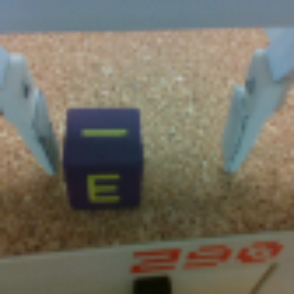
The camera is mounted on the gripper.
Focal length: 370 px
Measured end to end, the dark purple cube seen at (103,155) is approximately 0.046 m.
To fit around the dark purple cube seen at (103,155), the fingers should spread 0.032 m.
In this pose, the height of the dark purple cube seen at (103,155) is 0.037 m.
